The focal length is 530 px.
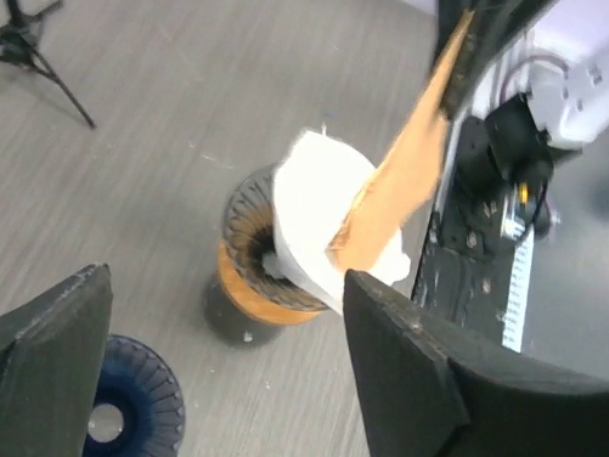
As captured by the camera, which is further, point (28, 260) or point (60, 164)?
point (60, 164)

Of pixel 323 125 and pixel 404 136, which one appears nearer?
pixel 404 136

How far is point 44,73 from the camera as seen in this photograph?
54.3 cm

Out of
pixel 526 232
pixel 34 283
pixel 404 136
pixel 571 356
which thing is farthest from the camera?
pixel 526 232

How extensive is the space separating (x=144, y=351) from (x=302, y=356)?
0.829ft

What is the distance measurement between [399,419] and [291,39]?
661 millimetres

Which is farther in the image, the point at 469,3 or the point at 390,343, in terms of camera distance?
the point at 469,3

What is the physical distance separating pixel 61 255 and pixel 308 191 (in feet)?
0.973

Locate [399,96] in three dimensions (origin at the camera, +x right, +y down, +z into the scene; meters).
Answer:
(0.122, -0.175, 0.712)

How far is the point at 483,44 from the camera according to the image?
19.0 centimetres

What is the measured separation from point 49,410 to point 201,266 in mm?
448

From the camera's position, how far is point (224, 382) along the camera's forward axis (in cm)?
50.4

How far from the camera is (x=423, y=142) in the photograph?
0.683 ft

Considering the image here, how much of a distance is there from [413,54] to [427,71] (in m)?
0.032

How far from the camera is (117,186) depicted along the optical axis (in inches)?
21.42

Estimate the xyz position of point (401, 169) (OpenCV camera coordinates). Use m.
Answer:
(0.034, -0.021, 0.195)

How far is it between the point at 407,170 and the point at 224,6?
1.876 ft

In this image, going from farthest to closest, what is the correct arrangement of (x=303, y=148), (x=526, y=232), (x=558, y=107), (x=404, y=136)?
(x=526, y=232), (x=558, y=107), (x=303, y=148), (x=404, y=136)

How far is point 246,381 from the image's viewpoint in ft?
1.678

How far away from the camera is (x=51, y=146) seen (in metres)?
0.538

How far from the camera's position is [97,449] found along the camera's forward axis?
335 mm

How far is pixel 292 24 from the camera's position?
707mm

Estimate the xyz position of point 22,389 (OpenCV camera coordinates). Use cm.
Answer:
(-4.7, 2.7, 8.3)
